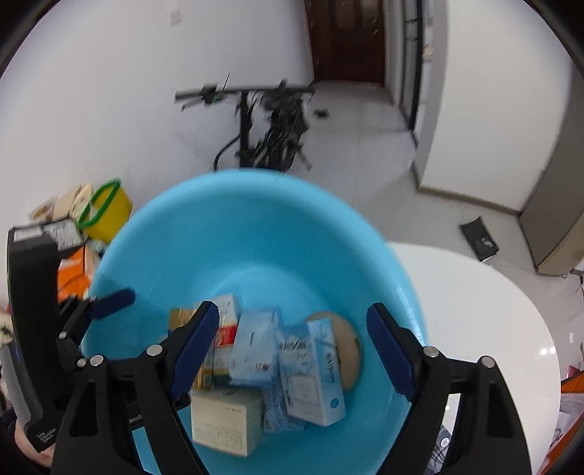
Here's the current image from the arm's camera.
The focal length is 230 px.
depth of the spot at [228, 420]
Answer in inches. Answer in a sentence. The camera sees the spot at [228, 420] at a depth of 5.8 inches.
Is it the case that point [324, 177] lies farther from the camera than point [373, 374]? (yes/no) Yes
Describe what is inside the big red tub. The big tub is blue, not red, and it holds several small boxes and packets.
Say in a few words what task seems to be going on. Picking small items from a tub
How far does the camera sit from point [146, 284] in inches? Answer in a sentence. Point [146, 284] appears at a camera distance of 8.3 inches.
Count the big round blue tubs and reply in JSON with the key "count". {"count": 1}
